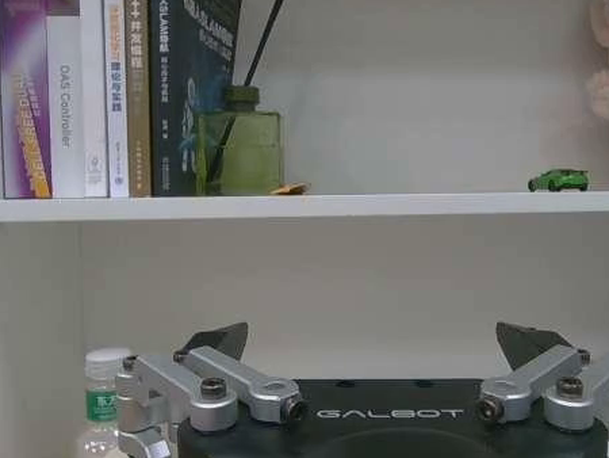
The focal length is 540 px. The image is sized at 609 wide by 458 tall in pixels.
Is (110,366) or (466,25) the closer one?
(110,366)

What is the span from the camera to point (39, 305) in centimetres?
58.4

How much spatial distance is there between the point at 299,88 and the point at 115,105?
0.858 feet

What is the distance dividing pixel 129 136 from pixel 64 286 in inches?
9.45

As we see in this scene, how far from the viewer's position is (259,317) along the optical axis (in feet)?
2.33

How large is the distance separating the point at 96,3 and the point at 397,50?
14.52 inches

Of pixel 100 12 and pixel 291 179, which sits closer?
pixel 100 12

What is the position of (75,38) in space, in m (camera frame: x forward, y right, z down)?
(0.502, -0.212, -0.177)

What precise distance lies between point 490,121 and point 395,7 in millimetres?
197

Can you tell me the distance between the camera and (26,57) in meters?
0.50

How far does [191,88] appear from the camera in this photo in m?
0.55

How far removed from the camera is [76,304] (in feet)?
2.23

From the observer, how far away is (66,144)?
0.51 meters

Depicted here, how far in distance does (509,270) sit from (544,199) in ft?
0.89

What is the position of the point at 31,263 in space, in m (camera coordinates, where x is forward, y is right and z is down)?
(0.568, -0.279, 0.035)

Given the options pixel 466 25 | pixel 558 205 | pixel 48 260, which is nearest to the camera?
pixel 558 205

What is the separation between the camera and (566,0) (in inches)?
27.04

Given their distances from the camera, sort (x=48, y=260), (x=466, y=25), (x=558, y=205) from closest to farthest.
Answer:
(x=558, y=205), (x=48, y=260), (x=466, y=25)

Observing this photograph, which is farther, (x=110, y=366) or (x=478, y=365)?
(x=478, y=365)

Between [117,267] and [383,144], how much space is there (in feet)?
1.24

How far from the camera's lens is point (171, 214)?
458mm

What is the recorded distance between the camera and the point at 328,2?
681 millimetres

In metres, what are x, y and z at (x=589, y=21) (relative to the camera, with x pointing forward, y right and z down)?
(0.690, 0.391, -0.286)
